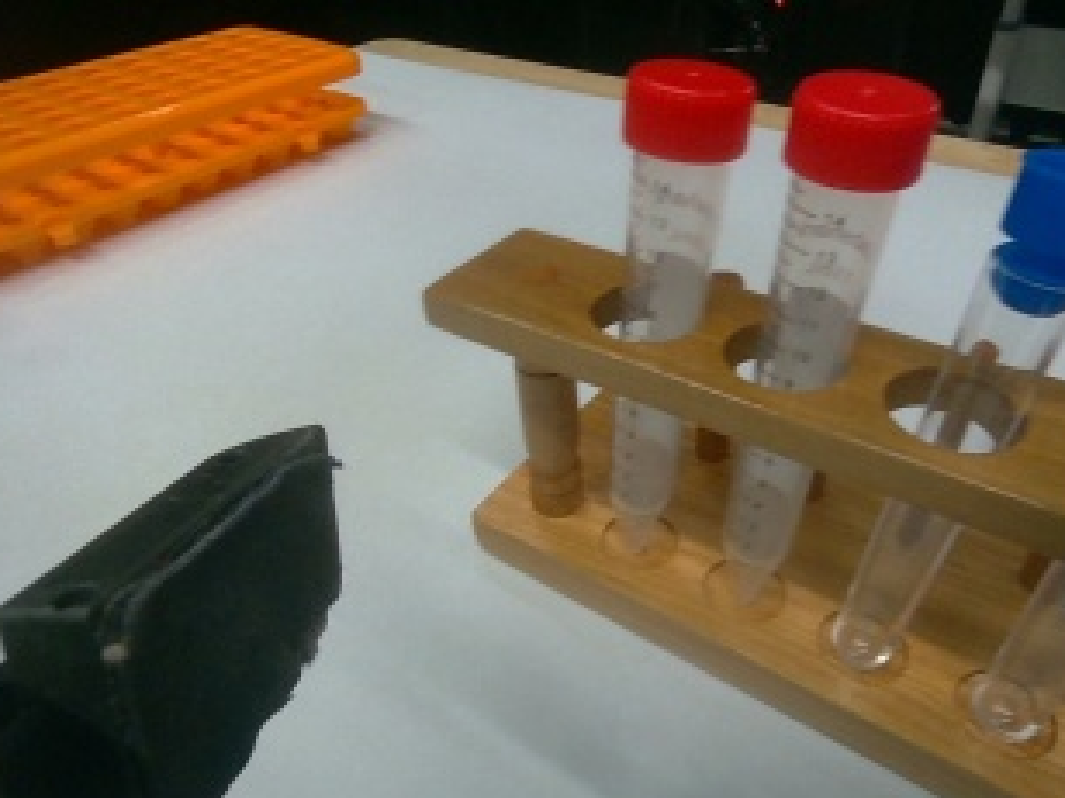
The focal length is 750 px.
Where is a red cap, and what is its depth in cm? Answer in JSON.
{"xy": [689, 95], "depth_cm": 11.1}
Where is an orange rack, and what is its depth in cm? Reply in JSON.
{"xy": [46, 157], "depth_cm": 32.8}
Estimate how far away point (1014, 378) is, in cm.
11.2
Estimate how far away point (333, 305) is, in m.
0.314
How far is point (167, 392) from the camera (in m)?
0.272
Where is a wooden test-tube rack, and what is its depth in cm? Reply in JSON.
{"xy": [527, 302], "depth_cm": 15.2}
